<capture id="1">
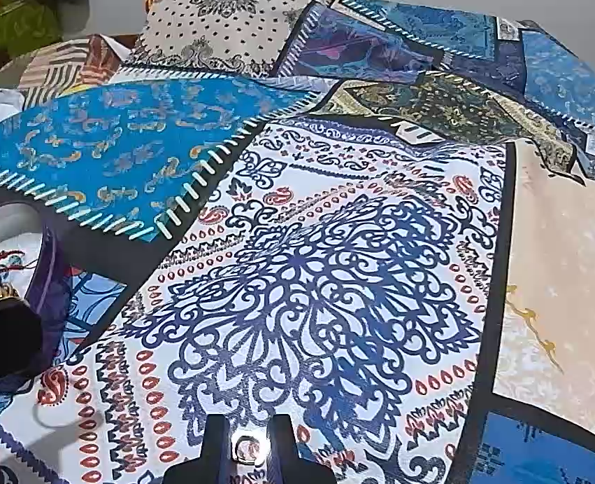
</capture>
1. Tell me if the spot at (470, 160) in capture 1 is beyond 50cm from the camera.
No.
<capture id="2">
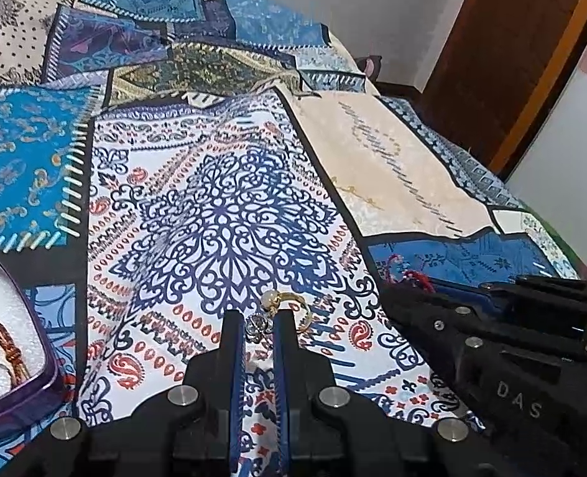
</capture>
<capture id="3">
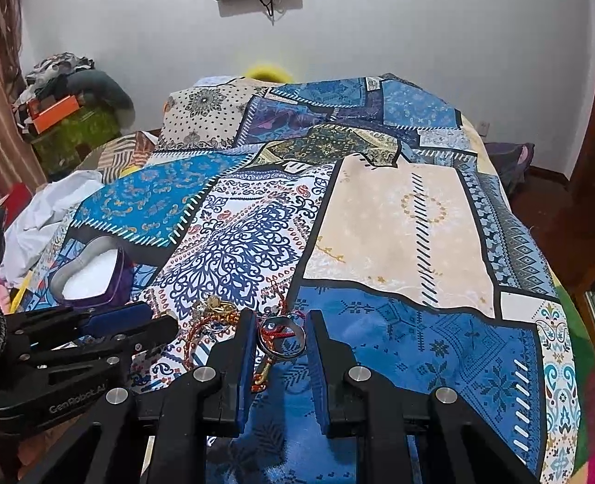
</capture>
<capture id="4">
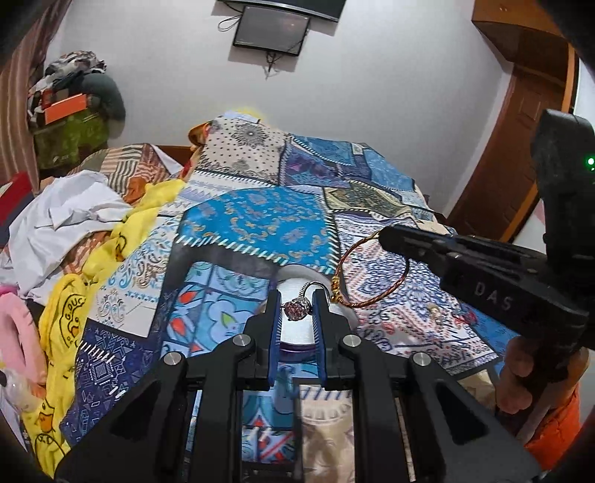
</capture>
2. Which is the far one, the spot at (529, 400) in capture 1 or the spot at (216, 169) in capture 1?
The spot at (216, 169) in capture 1.
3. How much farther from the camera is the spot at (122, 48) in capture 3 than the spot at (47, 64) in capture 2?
74.0cm.
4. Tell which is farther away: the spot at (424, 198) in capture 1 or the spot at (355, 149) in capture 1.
The spot at (355, 149) in capture 1.
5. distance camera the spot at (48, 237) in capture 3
56.1cm.
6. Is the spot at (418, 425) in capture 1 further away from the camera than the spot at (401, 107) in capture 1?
No.
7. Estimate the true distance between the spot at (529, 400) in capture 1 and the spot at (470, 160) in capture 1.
13.8cm.
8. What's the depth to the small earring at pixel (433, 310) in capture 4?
23.5cm.
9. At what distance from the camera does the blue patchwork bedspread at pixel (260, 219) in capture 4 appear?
33.3cm.
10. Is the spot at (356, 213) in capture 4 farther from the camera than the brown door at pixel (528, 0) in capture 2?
No.
